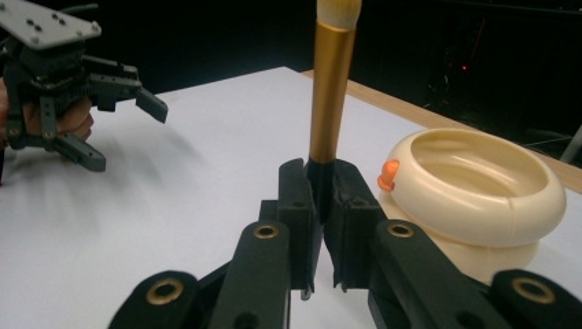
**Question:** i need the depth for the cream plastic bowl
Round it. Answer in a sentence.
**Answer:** Seen from the camera, the cream plastic bowl lies at a depth of 0.16 m.

